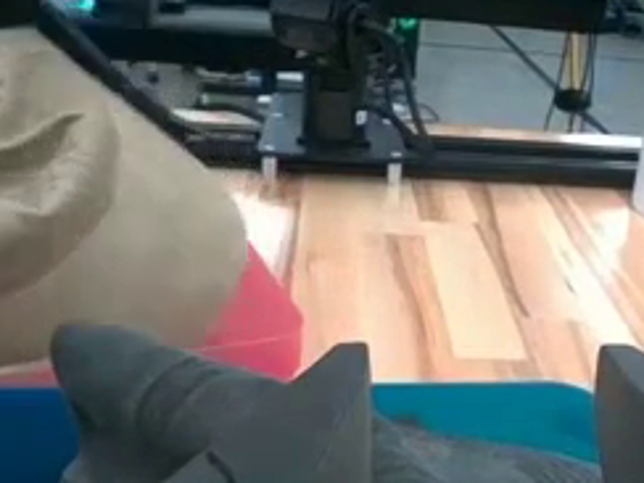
Relative to the camera, the spot at pixel <618, 191> sits at a depth of 0.750 m.
The picture puts the spot at pixel <207, 35> at a depth of 1.024 m.
Of the spot at pixel <141, 38> and the spot at pixel <581, 154>, the more distant from the viewpoint is the spot at pixel <141, 38>.
The spot at pixel <175, 67> is at a depth of 1.034 m.
The spot at pixel <555, 170> lies at a distance from the spot at pixel <581, 154> of about 0.054 m.
